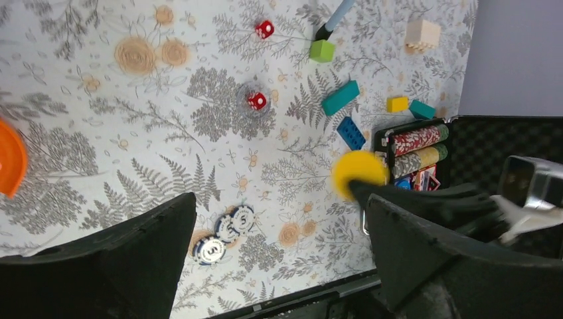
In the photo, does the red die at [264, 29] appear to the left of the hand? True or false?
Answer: true
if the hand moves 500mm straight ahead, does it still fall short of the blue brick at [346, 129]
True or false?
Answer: false
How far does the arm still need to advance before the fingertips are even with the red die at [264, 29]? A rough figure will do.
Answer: 0.28m
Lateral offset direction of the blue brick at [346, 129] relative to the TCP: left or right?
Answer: right
